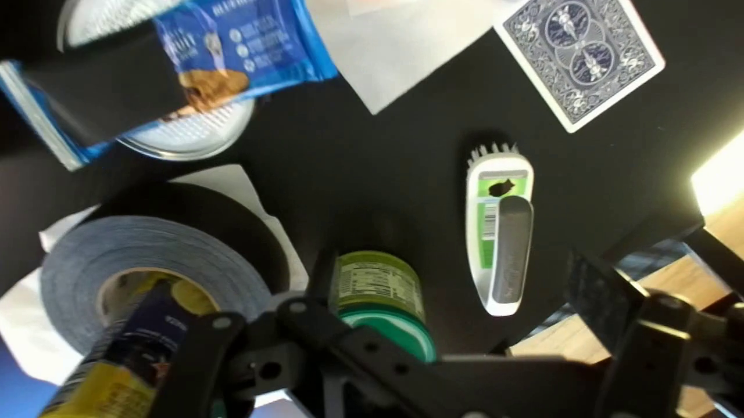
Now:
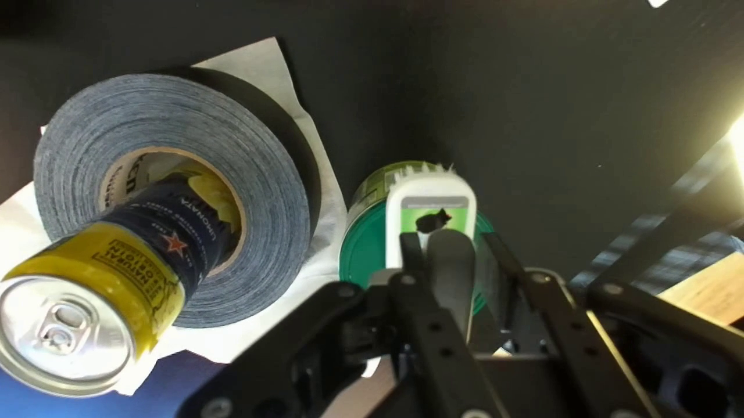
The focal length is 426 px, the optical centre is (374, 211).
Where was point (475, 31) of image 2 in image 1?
[415, 152]
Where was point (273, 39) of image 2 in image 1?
[238, 165]
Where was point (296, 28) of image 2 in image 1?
[258, 151]
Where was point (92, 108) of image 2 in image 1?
[84, 240]
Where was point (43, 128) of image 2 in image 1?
[41, 234]
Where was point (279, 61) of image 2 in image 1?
[245, 180]
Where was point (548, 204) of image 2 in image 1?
hidden
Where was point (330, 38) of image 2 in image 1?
[289, 158]
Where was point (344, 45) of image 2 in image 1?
[301, 163]
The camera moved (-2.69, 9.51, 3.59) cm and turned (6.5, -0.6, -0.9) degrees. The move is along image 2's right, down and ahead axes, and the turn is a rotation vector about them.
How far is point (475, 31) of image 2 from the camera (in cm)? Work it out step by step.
Same point in image 1: (415, 152)
Lens distortion: small
Without the rotation = (415, 152) rotated by (-6.5, 0.6, 0.9) degrees = (420, 201)
Parallax in y = 201 − 31 = 170 px
Pixels from centre = 201 − 211 = -10 px
Depth = (focal length × move down − pixels from centre × move ahead) / parallax = (426 × 9.51 − (-10) × 3.59) / 170 = (4051.26 − (-35.9)) / 170 = 4087.16 / 170 = 24.0 cm
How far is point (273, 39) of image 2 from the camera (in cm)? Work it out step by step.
Same point in image 1: (238, 165)
Lens distortion: small
Without the rotation = (238, 165) rotated by (-6.5, 0.6, 0.9) degrees = (244, 212)
Parallax in y = 212 − 39 = 173 px
Pixels from centre = 212 − 211 = 1 px
Depth = (focal length × move down − pixels from centre × move ahead) / parallax = (426 × 9.51 − 1 × 3.59) / 173 = (4051.26 − 3.59) / 173 = 4047.67 / 173 = 23.4 cm
